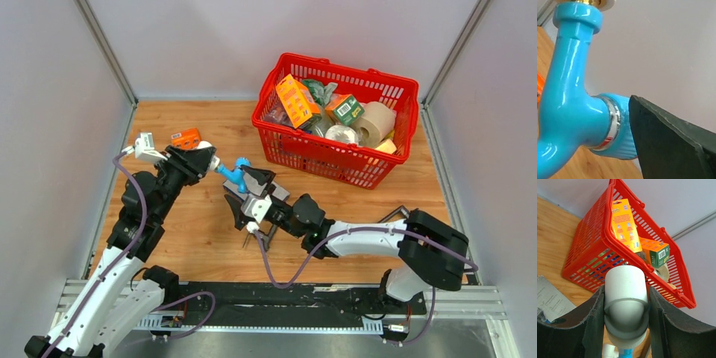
As for the spot at pixel (617,147) and the faucet at (568,116), the farther away is the spot at pixel (617,147).
Of the spot at pixel (637,143) and the spot at pixel (695,10), nearest the camera position is the spot at pixel (637,143).
Along the optical axis, the spot at pixel (652,95) lies beyond the spot at pixel (541,116) by 22.8 inches.
Between the faucet at (568,116) and the spot at pixel (652,95), the distance is 23.0 inches.
